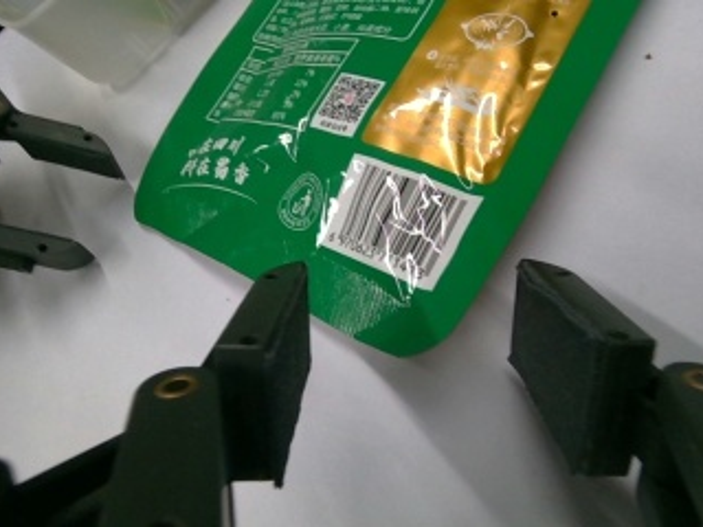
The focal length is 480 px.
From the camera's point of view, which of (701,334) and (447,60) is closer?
(701,334)

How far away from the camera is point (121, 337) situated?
7.09 inches

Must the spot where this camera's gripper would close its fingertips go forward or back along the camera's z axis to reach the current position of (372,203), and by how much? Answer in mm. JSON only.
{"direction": "forward", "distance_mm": 21}

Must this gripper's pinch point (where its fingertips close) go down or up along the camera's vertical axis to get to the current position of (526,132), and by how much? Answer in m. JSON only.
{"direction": "up", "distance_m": 0.041}

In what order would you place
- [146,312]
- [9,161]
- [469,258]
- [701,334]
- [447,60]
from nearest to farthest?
[701,334] → [469,258] → [447,60] → [146,312] → [9,161]

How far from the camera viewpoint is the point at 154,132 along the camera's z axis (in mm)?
229

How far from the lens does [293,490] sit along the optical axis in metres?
0.12

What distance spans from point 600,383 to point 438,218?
0.210 feet

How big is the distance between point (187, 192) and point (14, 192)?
0.16m

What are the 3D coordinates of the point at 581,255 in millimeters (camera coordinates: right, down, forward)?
(55, -2, 113)

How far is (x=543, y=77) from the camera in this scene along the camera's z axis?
12.6cm

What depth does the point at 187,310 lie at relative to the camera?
169 mm

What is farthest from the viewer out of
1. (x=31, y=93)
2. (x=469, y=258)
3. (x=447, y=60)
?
(x=31, y=93)

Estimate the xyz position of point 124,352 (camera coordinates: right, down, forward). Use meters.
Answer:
(-0.082, 0.032, 0.176)

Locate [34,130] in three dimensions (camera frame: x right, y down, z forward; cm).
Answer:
(-12.7, -5.3, 19.5)

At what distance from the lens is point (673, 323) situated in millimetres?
98

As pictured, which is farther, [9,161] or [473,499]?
[9,161]

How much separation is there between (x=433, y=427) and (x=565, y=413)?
0.144 feet

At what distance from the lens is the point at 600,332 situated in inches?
2.56

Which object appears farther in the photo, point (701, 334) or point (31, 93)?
point (31, 93)

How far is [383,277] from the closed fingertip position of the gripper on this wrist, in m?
0.01

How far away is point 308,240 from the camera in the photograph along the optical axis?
14.3 centimetres

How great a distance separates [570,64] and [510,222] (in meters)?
0.05

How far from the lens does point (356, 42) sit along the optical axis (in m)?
0.16

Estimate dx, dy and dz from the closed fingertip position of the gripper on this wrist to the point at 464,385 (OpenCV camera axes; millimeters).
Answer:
(13, 23, 1)

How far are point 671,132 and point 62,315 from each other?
0.23 m

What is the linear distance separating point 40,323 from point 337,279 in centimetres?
15.1
